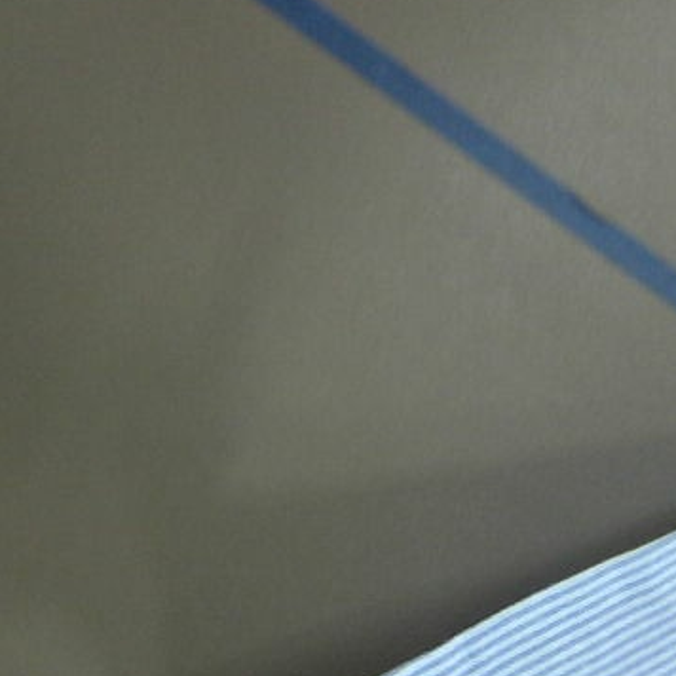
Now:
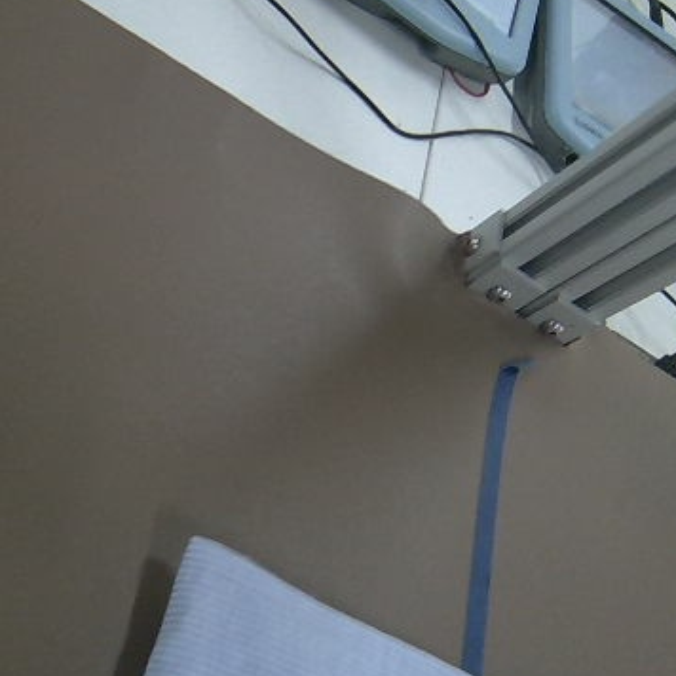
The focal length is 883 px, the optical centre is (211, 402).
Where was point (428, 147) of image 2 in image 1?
out of view
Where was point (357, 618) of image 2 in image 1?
out of view
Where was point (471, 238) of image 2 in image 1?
out of view
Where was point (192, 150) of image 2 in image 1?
out of view
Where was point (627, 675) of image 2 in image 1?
out of view
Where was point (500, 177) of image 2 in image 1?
out of view
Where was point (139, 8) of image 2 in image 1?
out of view
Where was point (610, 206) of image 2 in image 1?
out of view
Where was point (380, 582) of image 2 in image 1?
out of view
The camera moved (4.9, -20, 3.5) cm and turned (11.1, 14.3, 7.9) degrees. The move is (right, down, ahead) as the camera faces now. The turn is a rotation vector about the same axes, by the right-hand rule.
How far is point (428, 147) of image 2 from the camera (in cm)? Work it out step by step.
Same point in image 1: out of view, so can't triangulate
Depth by eye ≈ 57.5 cm
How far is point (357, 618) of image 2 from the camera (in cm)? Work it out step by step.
Same point in image 1: out of view, so can't triangulate
Depth by eye ≈ 31.8 cm
